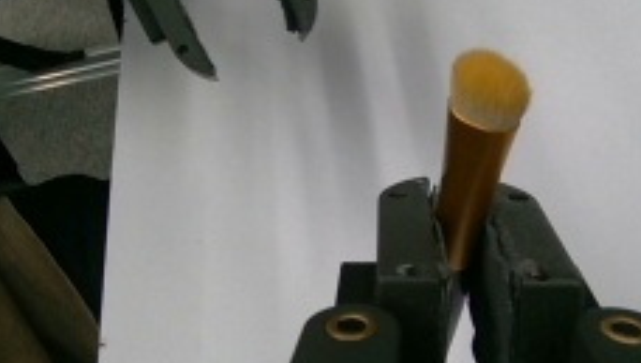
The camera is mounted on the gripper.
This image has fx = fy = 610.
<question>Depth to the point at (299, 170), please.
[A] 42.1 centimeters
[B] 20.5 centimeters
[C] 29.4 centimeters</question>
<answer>C</answer>
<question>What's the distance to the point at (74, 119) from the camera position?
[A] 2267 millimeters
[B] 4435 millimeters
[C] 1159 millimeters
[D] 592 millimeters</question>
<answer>C</answer>
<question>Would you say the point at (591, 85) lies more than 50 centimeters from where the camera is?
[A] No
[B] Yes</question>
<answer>A</answer>
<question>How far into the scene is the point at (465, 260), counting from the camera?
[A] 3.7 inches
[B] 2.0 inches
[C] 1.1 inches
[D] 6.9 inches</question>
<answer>A</answer>
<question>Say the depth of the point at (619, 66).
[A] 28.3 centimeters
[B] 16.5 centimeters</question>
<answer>A</answer>
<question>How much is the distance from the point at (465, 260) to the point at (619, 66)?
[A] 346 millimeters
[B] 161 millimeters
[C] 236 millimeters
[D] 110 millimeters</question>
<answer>C</answer>
